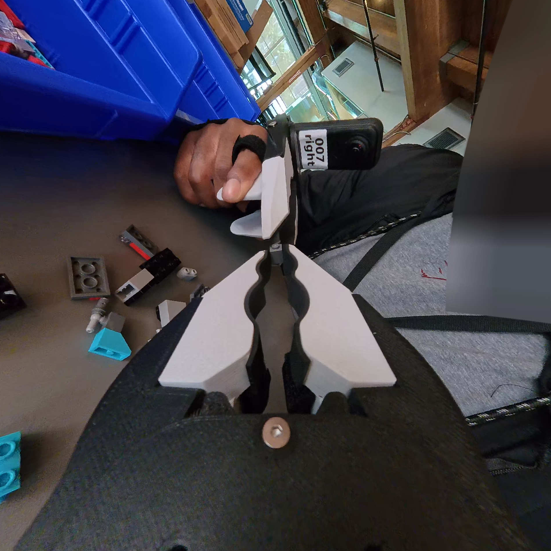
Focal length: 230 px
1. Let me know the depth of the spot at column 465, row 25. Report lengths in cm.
It's roughly 288.0 centimetres from the lens.
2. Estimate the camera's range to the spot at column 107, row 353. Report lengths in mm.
Depth: 115 millimetres.
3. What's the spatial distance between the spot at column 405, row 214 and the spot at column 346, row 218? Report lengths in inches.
Roughly 3.3 inches.
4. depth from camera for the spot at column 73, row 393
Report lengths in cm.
The camera is 10.0 centimetres from the spot at column 73, row 393.
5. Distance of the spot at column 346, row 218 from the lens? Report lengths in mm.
Roughly 364 millimetres from the viewpoint.
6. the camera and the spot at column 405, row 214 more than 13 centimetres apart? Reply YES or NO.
YES
